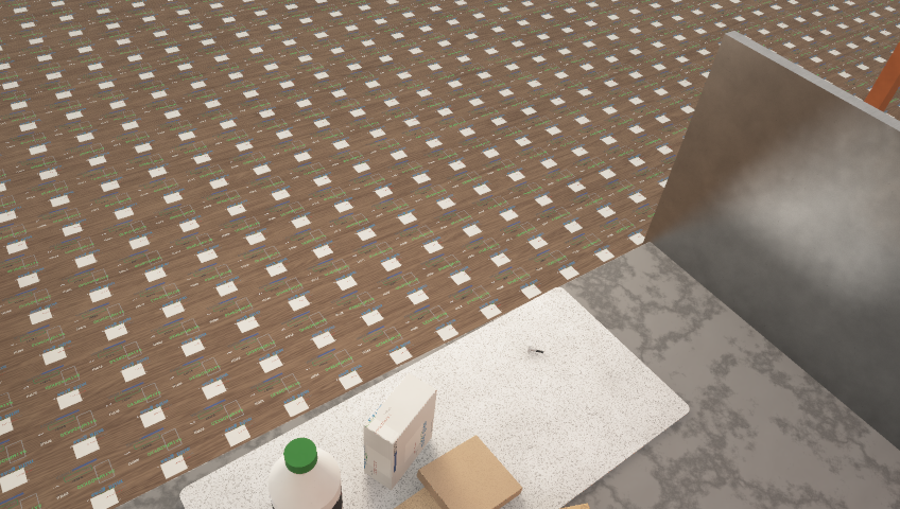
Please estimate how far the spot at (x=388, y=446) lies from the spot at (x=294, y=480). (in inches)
5
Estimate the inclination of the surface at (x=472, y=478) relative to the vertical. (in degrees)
82
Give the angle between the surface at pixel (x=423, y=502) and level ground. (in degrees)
0
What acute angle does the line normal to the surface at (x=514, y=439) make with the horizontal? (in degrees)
90
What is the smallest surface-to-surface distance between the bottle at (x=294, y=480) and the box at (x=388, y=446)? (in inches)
2
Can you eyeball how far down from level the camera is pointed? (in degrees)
45
